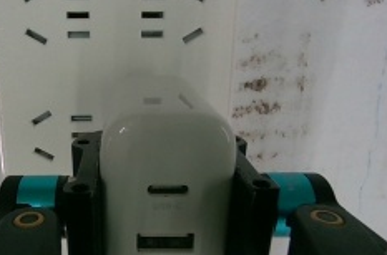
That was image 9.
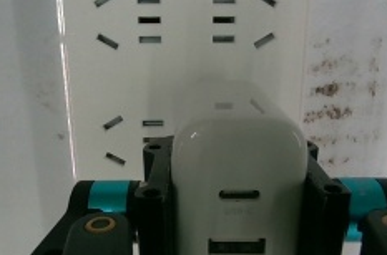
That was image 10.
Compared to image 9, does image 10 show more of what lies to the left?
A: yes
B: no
A
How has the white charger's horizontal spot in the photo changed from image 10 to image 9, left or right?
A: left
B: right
A
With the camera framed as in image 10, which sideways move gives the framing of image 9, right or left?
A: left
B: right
B
